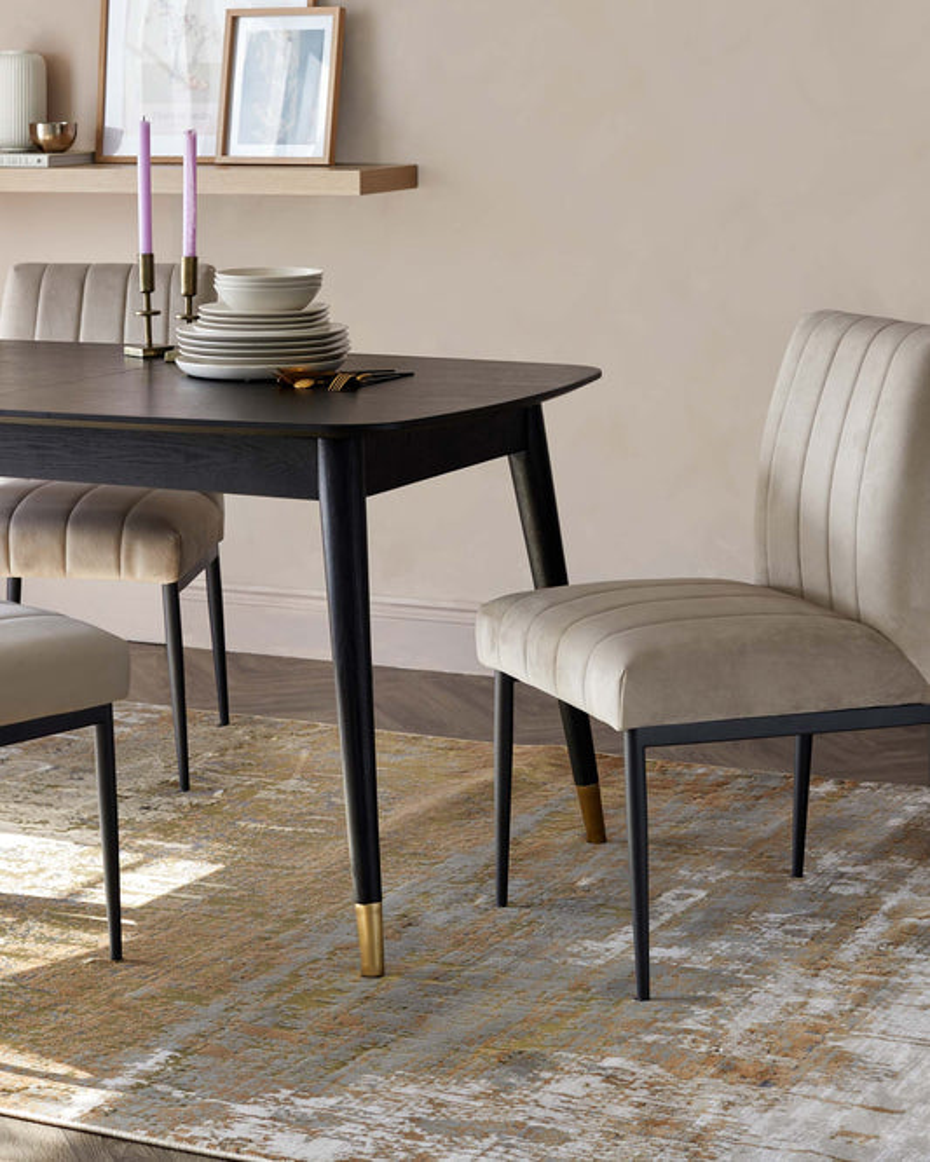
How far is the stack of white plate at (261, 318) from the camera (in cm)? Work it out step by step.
Opposite edges: (176, 333), (348, 334)
Real size ≈ 26.6 cm
Size in the image = √((348 − 176)² + (334 − 333)²) = 172 px
Focal length ≈ 2820 px
Distance from the camera = focal length × real size ÷ size in the image = 2820 × 26.6 ÷ 172 = 436.1 cm
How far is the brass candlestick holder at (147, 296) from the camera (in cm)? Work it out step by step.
Opposite edges: (151, 254), (133, 359)
Real size ≈ 18.4 cm
Size in the image = √((151 − 133)² + (359 − 254)²) = 107 px
Distance from the camera = focal length × real size ÷ size in the image = 2820 × 18.4 ÷ 107 = 484.9 cm
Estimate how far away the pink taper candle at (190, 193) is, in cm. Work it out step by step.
Opposite edges: (190, 129), (189, 258)
Real size ≈ 20.9 cm
Size in the image = √((190 − 189)² + (258 − 129)²) = 129 px
Distance from the camera = focal length × real size ÷ size in the image = 2820 × 20.9 ÷ 129 = 456.9 cm
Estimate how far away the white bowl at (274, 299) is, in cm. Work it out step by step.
Opposite edges: (218, 298), (318, 294)
Real size ≈ 15.4 cm
Size in the image = √((318 − 218)² + (298 − 294)²) = 100 px
Distance from the camera = focal length × real size ÷ size in the image = 2820 × 15.4 ÷ 100 = 434.3 cm
